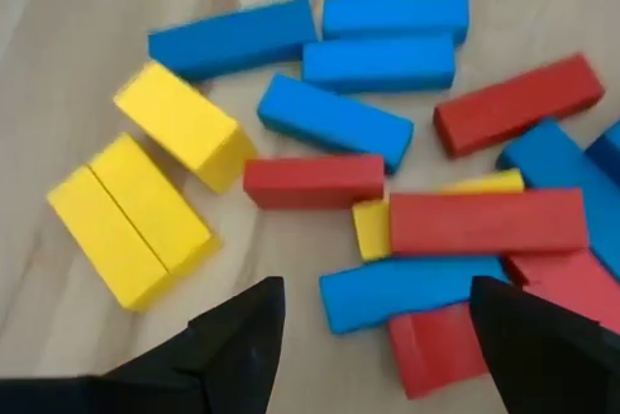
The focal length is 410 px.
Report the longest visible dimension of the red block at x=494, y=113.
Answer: 77 millimetres
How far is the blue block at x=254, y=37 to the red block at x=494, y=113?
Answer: 129 millimetres
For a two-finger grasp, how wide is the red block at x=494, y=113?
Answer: 25 millimetres
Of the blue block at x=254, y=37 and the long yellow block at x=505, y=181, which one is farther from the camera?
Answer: The blue block
